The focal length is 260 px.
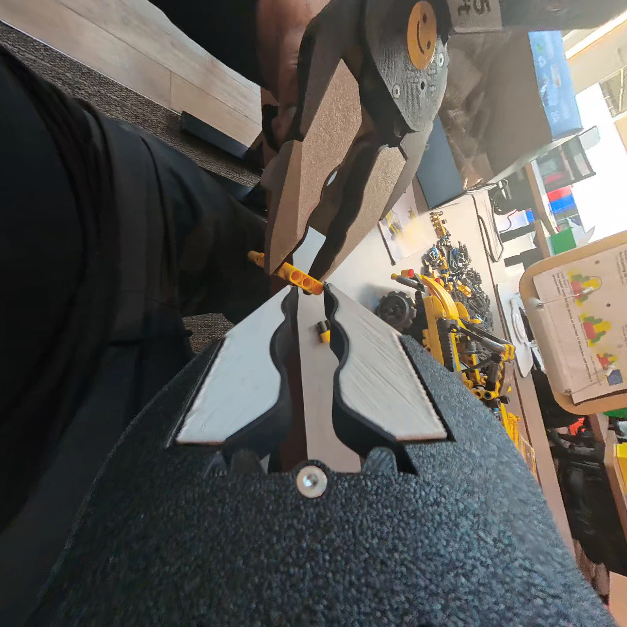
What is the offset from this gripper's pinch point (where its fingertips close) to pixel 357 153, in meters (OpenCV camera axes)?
(0.027, -0.081, 0.004)

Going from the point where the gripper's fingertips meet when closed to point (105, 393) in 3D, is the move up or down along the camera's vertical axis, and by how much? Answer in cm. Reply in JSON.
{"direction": "down", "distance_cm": 6.9}

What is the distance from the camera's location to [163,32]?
3.099 ft

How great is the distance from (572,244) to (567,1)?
7.032ft

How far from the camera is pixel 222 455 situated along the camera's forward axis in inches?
2.39

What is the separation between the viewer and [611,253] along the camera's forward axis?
47.3 centimetres

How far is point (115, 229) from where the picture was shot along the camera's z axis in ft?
0.641

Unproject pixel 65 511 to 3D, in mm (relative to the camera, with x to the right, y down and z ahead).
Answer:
(-157, 125, 166)

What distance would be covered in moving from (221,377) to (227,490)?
3.4 centimetres

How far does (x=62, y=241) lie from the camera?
5.45 inches

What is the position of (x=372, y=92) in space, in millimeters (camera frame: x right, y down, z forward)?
(31, -117, 139)

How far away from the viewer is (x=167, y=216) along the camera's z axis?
24.4 centimetres

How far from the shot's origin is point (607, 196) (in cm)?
417.6

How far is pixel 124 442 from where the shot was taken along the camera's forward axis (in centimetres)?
6.2

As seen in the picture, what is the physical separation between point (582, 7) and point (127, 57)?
123.9 cm

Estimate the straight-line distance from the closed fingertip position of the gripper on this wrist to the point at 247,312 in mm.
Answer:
222

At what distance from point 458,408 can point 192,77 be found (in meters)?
1.390

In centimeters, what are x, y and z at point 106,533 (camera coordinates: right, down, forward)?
(-3.8, 4.0, 4.8)

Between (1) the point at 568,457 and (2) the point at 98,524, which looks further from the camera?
(1) the point at 568,457

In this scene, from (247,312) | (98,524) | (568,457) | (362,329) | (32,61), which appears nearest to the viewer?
(98,524)

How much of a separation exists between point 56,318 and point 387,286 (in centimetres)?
27.2

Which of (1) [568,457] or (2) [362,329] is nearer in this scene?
(2) [362,329]

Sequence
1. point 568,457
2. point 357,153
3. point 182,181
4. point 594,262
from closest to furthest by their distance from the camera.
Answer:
point 357,153 < point 182,181 < point 594,262 < point 568,457

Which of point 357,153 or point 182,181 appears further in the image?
point 182,181

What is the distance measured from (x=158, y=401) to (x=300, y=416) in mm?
129

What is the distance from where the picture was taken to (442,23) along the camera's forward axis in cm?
14.0

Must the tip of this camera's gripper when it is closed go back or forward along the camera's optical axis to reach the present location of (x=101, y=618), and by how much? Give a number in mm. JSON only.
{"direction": "back", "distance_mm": 116}
